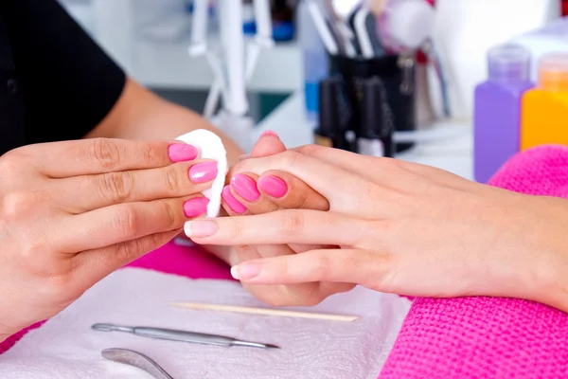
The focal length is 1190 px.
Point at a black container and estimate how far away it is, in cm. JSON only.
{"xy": [393, 87], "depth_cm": 107.4}
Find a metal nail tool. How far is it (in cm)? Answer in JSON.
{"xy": [180, 335], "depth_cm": 77.5}
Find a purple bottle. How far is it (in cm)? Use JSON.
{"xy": [500, 109], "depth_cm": 97.7}
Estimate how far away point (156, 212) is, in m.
0.763
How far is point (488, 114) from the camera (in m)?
0.986
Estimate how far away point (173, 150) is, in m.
0.786
